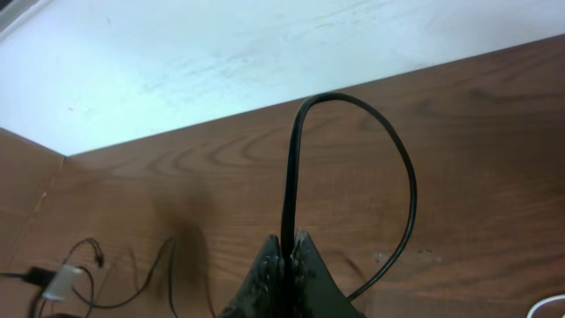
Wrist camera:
(1) Depth of the point at 553,133 from the viewer (m)? Roughly is fine.
Solution: 0.35 meters
(2) Estimate the distance from the camera to the point at 516,223. Use m. Roughly is fine.
Solution: 0.33 meters
(3) Estimate depth: the point at 261,230. Use m. Roughly is fine.
Solution: 0.48 meters
